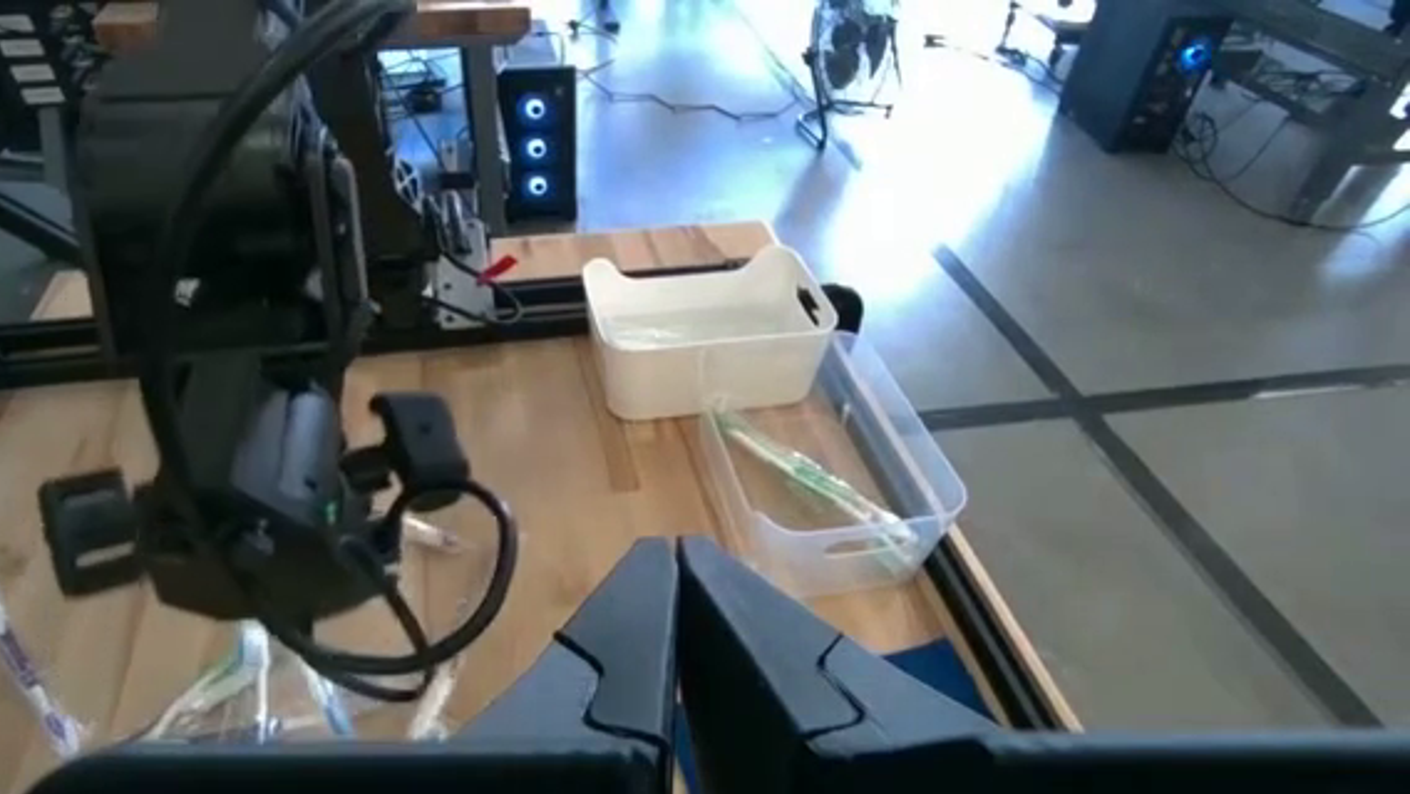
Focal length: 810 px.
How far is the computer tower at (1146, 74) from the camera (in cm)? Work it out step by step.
Real size ~ 45.3 cm
Edges: (1081, 45), (1194, 95)
Size in pixels = sqrt((1194 - 1081)**2 + (95 - 45)**2) = 124 px
Depth = focal length * real size / size in pixels = 810 * 45.3 / 124 = 295.9 cm
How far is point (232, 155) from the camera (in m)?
0.24
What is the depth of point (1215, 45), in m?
2.77
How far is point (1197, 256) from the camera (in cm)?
251.7
